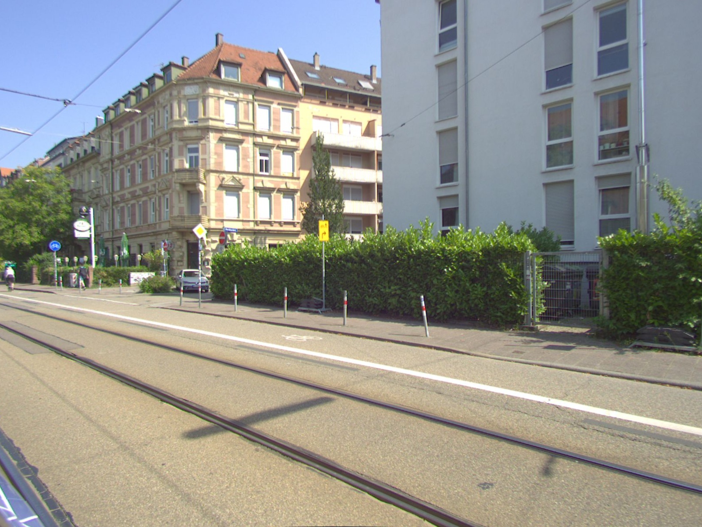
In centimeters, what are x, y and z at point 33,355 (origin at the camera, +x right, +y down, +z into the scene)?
(-589, 165, 798)

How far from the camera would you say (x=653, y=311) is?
841cm

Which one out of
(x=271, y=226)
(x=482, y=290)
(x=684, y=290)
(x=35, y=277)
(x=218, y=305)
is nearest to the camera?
(x=684, y=290)

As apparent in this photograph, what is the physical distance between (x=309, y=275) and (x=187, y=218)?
22.9m

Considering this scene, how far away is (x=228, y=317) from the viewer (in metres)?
14.2

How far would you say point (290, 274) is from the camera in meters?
15.4

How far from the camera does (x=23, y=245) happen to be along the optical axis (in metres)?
39.9

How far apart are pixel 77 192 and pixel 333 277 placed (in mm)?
48827

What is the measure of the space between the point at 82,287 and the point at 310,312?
21539 mm

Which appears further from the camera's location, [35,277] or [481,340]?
[35,277]

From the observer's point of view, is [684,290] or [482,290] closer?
[684,290]

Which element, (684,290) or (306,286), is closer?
(684,290)

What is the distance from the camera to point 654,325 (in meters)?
8.44

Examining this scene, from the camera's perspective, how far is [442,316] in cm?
1135

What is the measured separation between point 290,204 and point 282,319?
80.6ft

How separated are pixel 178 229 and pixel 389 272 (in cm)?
2481

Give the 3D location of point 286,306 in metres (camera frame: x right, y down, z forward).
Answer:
(-1.91, 1.23, 12.84)

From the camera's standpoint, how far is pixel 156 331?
1090 centimetres

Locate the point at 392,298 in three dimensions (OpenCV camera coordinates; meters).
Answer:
(1.17, 0.98, 12.49)

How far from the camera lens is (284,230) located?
119ft

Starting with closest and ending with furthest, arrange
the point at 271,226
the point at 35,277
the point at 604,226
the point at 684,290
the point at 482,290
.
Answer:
1. the point at 684,290
2. the point at 482,290
3. the point at 604,226
4. the point at 271,226
5. the point at 35,277

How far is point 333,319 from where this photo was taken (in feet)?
43.7

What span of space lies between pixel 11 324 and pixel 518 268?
14149 millimetres
